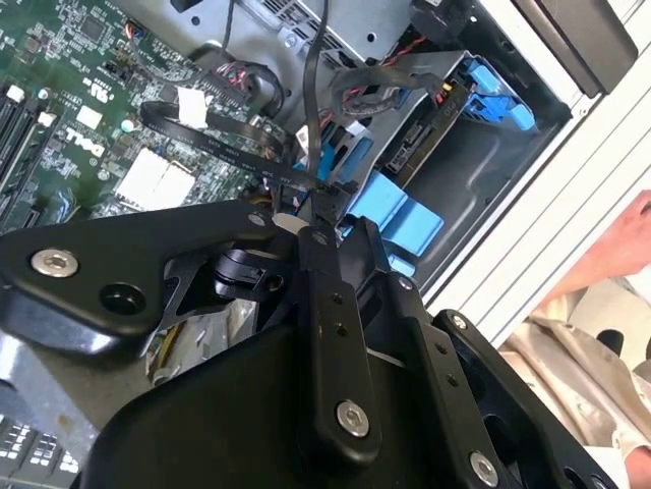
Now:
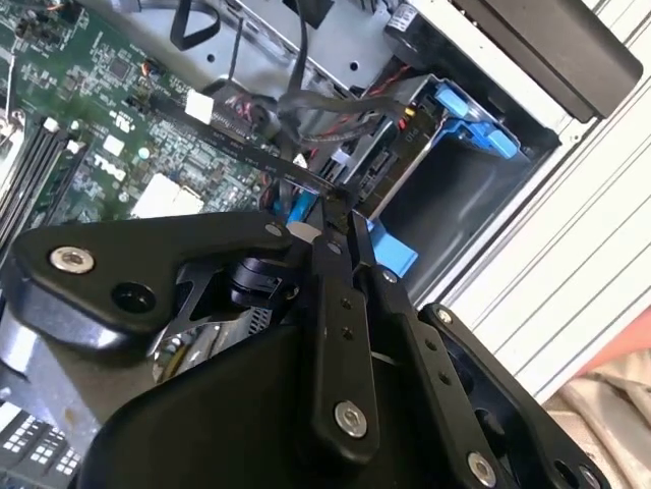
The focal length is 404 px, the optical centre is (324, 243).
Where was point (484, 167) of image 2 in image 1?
[488, 138]
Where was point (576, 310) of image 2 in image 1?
[529, 261]
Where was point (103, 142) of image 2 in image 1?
[76, 113]
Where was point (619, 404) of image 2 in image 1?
[546, 340]
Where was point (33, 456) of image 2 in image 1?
[32, 460]
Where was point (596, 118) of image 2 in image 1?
[601, 94]
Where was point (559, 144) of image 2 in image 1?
[571, 117]
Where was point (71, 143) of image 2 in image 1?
[43, 115]
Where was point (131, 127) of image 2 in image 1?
[110, 97]
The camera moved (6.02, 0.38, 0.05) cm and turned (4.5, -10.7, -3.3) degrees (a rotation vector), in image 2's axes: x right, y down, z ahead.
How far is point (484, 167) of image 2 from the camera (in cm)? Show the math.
Same point in image 1: (488, 138)
Lens distortion: small
With the camera's turn undone = (488, 138) rotated by (-4.5, 10.7, 3.3) degrees = (586, 175)
Shift in x = 586 - 484 = 102 px
Pixels from centre = 586 - 324 = 262 px
Depth = (focal length · move right - pixels from centre · move ahead) / shift = (404 · 6.02 - 262 · 0.05) / 102 = (2432.08 - 13.1) / 102 = 2418.98 / 102 = 23.7 cm
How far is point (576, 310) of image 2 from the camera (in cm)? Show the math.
Same point in image 1: (529, 261)
Lens distortion: small
With the camera's turn undone = (529, 261) rotated by (-4.5, 10.7, 3.3) degrees = (635, 313)
Shift in x = 635 - 576 = 59 px
Pixels from centre = 635 - 324 = 311 px
Depth = (focal length · move right - pixels from centre · move ahead) / shift = (404 · 6.02 - 311 · 0.05) / 59 = (2432.08 - 15.55) / 59 = 2416.53 / 59 = 41.0 cm
